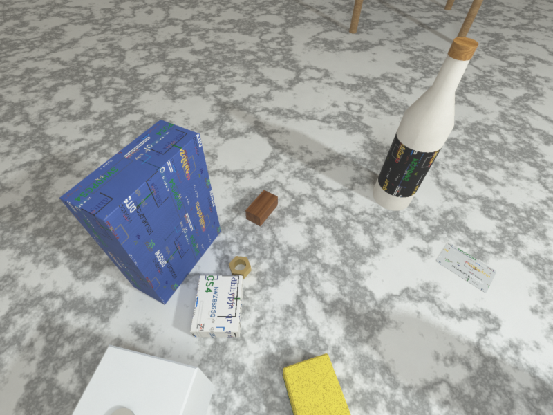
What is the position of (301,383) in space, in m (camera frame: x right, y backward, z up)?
(0.031, -0.370, -0.218)

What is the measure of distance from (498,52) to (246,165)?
3.405ft

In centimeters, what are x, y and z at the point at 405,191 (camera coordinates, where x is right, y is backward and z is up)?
(23.7, -55.0, 2.9)

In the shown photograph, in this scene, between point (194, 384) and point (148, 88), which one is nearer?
point (194, 384)

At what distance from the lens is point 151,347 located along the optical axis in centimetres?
42.6

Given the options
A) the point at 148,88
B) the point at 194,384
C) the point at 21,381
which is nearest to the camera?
the point at 194,384

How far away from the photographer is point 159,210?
36.5cm

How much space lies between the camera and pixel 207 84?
87.9 centimetres

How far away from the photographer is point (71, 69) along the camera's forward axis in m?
0.919

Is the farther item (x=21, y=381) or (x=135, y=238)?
(x=21, y=381)

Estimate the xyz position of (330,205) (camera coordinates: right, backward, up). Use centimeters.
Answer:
(10.7, -59.7, 0.3)

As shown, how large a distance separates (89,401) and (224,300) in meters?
0.193

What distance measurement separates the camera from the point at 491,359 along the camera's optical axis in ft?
1.395

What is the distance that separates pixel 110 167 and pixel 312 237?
1.133ft

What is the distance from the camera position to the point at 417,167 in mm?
501

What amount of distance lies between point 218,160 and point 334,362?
465mm

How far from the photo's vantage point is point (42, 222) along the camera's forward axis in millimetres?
558

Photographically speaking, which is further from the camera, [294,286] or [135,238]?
[294,286]

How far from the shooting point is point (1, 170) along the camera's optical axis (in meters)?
0.641

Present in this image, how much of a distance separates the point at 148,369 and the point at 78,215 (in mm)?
178

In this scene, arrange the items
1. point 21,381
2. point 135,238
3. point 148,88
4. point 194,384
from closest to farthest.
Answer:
point 194,384
point 135,238
point 21,381
point 148,88

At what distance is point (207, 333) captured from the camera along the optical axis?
0.422m
